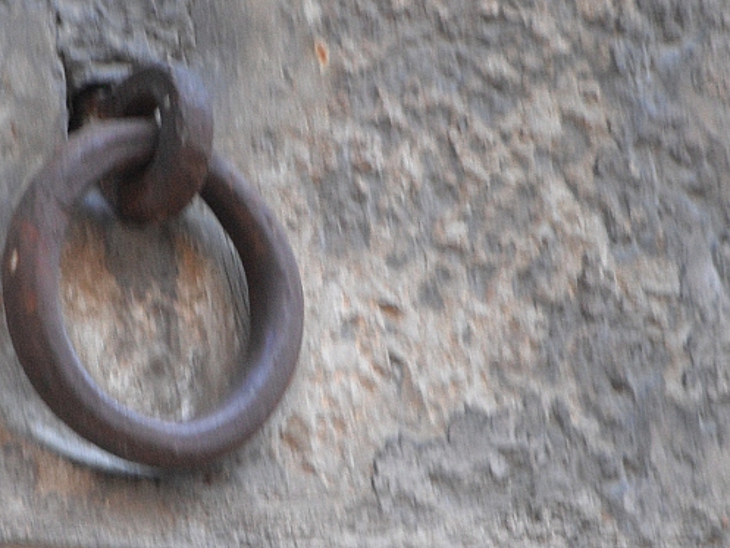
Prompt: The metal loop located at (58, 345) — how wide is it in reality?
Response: about 113 millimetres

